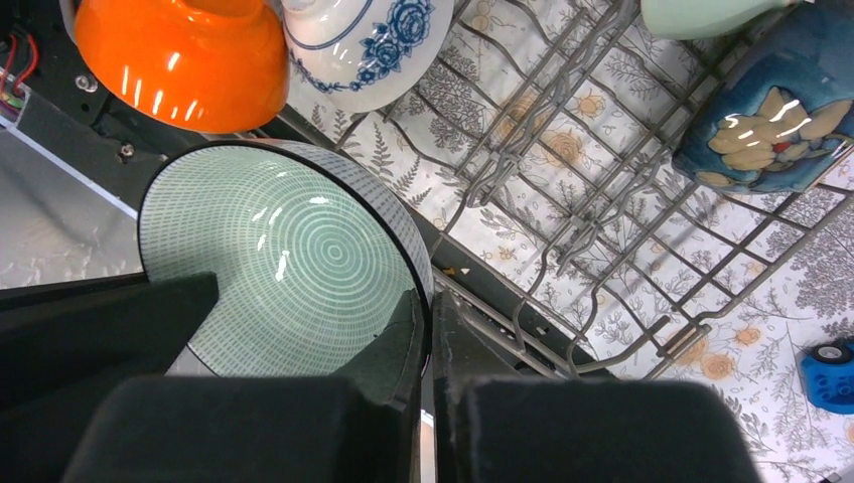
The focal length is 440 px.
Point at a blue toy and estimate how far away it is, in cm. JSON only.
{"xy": [831, 373], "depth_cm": 37.3}
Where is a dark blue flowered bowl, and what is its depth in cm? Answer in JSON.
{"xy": [769, 115], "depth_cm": 22.7}
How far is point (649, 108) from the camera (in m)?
0.331
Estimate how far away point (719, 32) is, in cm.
25.6
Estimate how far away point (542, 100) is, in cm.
32.5
